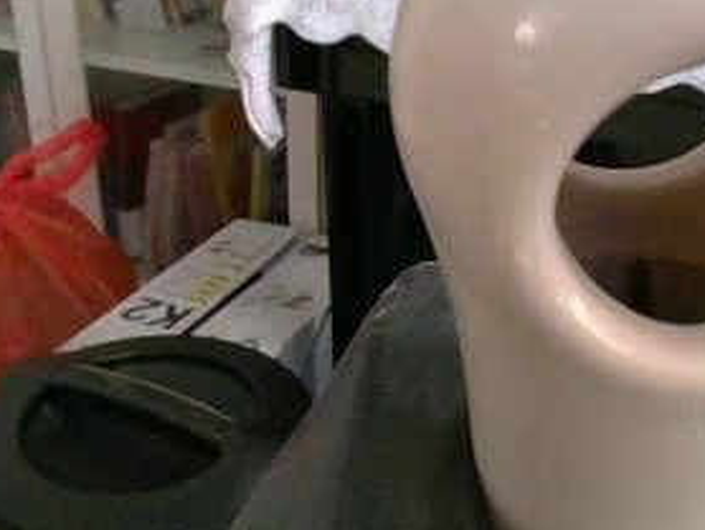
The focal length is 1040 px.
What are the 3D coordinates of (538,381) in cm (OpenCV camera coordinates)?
(1.0, 0.6, 5.5)

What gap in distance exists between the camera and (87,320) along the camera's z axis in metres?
1.19

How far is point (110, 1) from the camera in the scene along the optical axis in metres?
1.33

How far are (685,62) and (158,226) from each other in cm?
136.7

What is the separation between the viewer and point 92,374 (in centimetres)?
77.3

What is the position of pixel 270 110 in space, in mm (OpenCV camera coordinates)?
(-57, -111, 751)

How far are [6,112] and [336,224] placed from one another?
651mm

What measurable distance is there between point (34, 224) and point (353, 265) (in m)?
0.47

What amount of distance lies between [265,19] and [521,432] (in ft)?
2.24

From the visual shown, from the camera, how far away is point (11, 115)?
1.35 metres

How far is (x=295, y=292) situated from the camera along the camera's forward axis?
110.1cm

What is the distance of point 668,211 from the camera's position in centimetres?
6.8

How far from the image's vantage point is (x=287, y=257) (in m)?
1.16

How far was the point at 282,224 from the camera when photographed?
51.05 inches

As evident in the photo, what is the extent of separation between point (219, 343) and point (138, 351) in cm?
6.0

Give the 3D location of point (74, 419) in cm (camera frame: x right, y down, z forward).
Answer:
(-18.8, 10.6, 75.1)

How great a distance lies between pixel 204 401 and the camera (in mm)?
758
